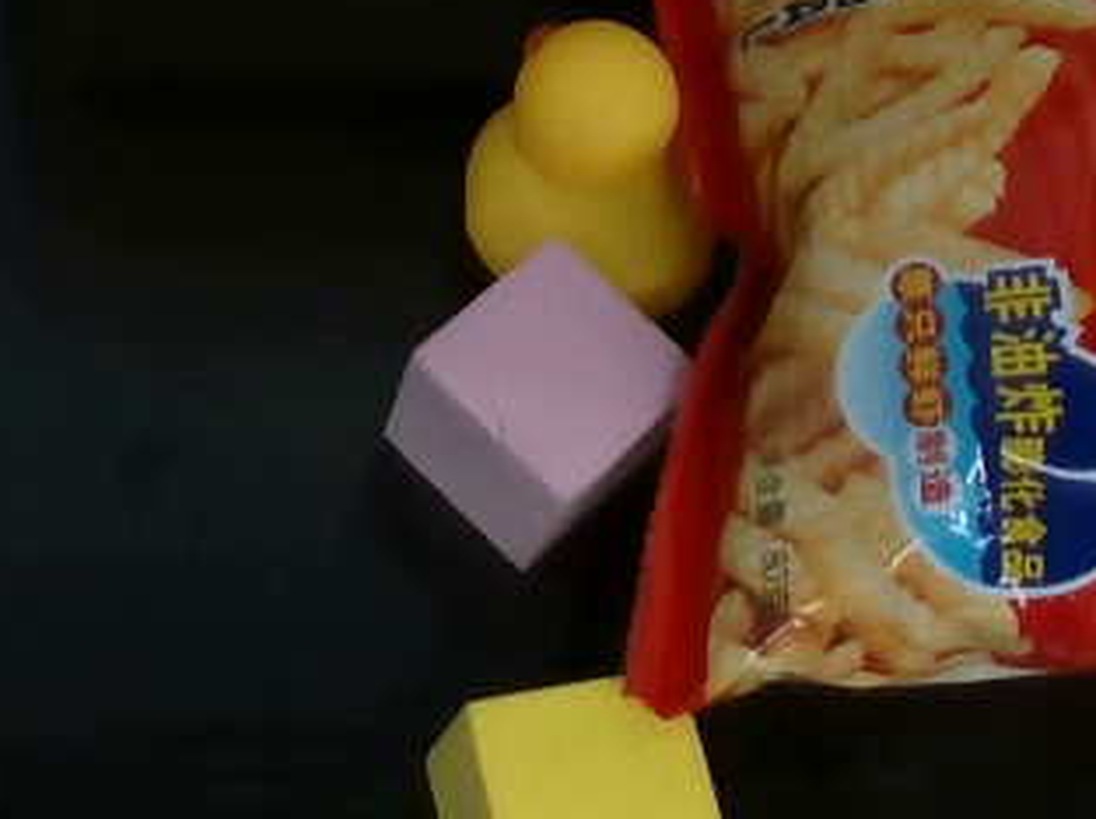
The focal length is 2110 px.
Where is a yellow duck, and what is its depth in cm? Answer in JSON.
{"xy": [593, 145], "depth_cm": 36.6}
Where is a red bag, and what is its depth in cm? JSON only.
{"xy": [1059, 393], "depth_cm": 31.2}
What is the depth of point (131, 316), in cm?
38.1
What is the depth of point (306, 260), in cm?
39.0
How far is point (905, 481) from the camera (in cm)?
31.3
